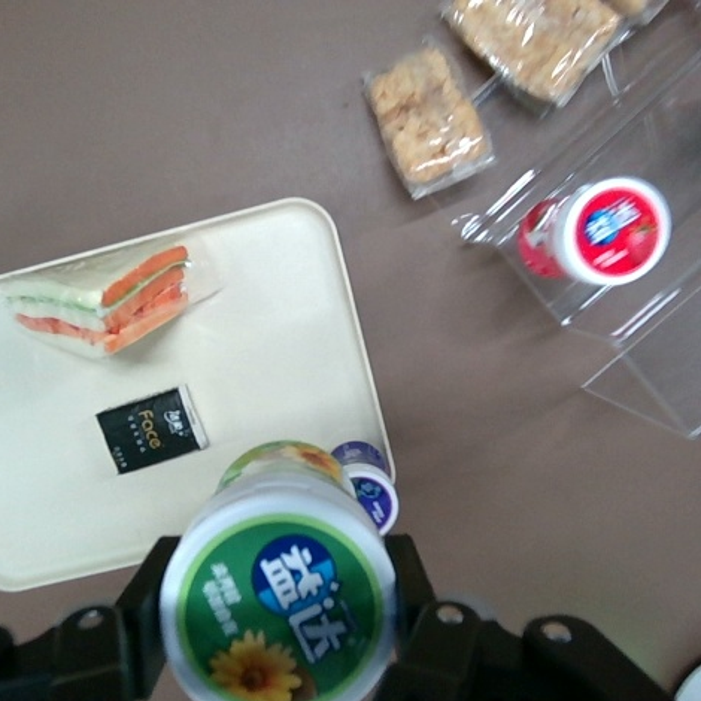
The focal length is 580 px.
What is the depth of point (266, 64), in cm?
44.7
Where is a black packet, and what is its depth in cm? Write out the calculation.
Position in the image: (151, 428)
Endpoints: (106, 445), (190, 418)
Size in the image = √((190 − 106)² + (445 − 418)²) = 88 px
Real size ≈ 7.2 cm
Distance from the camera = focal length × real size ÷ size in the image = 580 × 7.2 ÷ 88 = 47.5 cm
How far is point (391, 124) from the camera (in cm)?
41.7
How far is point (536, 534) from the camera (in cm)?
50.2
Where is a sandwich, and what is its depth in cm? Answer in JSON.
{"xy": [111, 299], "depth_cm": 38.3}
